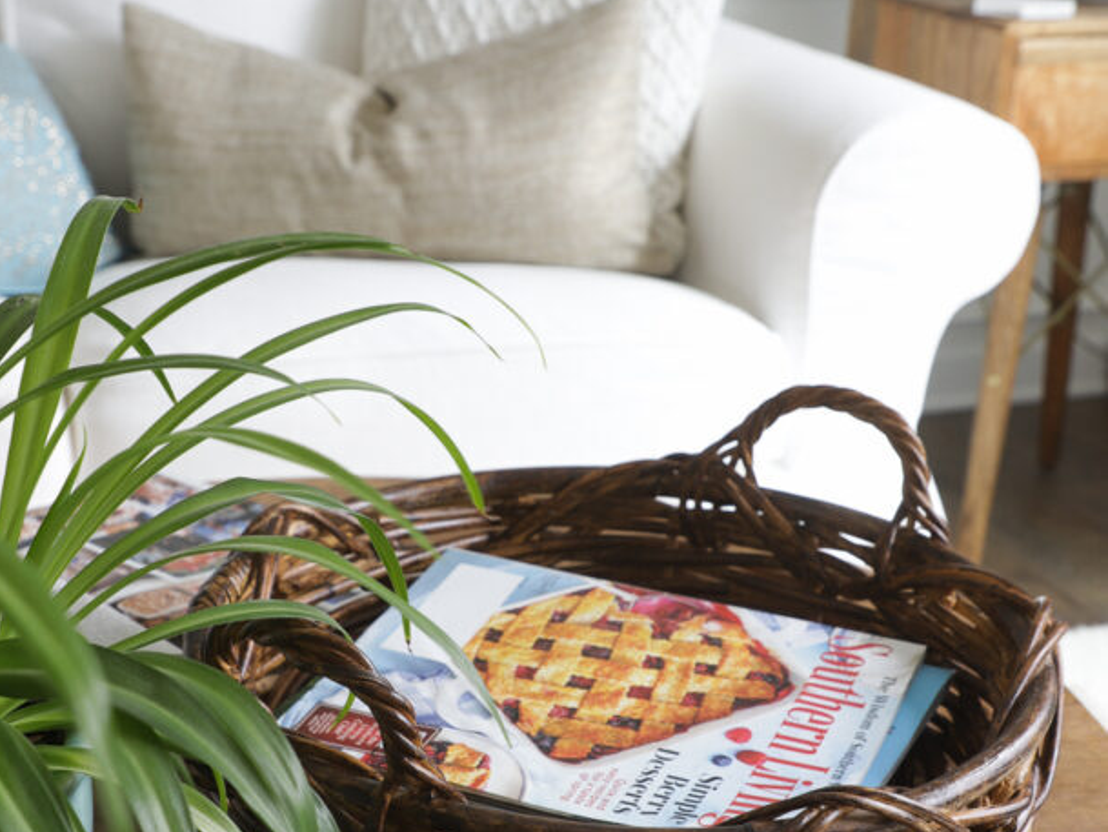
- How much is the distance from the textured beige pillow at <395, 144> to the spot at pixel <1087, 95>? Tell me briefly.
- It comes to 2.5 feet.
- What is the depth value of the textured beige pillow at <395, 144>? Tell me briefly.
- Around 8.4 feet.
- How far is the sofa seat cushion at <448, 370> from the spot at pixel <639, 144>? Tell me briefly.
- Close to 1.4 feet.
